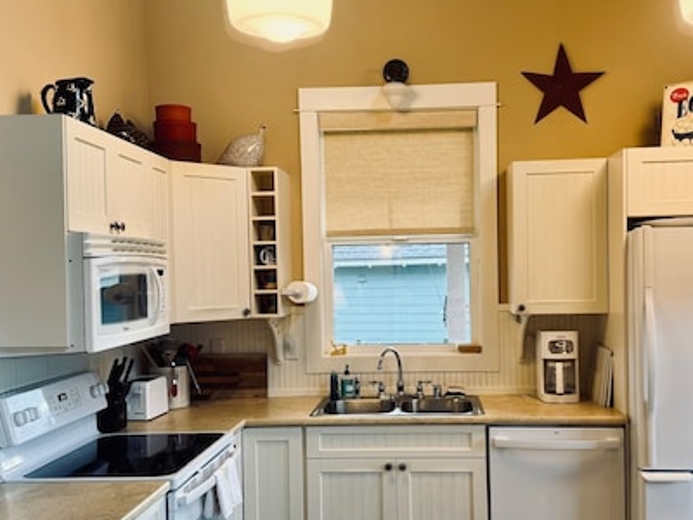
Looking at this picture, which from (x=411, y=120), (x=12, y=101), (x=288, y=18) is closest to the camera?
(x=288, y=18)

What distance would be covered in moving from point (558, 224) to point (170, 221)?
1869 mm

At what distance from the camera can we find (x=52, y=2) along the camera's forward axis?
9.06ft

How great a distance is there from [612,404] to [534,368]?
49 cm

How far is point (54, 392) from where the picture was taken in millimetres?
2441

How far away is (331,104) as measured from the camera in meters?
3.53

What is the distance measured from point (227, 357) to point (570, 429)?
5.96ft

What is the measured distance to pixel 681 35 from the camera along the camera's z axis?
3314 millimetres

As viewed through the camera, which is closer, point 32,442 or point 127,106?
point 32,442

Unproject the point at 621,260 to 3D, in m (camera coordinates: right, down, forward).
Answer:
(1.24, 0.00, 2.82)

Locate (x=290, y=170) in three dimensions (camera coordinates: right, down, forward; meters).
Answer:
(-0.30, -0.49, 3.59)

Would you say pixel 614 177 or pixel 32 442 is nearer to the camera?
pixel 32 442

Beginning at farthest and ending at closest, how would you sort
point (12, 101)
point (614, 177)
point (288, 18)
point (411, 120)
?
point (411, 120) → point (614, 177) → point (12, 101) → point (288, 18)

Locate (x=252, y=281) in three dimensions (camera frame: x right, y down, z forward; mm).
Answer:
(-475, 112, 3312)

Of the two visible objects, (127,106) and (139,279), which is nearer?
(139,279)

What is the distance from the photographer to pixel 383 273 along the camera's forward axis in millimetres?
3607

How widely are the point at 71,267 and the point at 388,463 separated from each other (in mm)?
1596

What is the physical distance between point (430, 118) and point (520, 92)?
0.50 m

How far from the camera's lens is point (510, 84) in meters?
3.44

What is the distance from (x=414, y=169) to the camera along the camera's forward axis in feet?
11.5

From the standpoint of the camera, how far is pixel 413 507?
2.90 meters

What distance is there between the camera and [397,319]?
11.8 feet

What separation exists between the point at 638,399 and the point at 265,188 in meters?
2.06
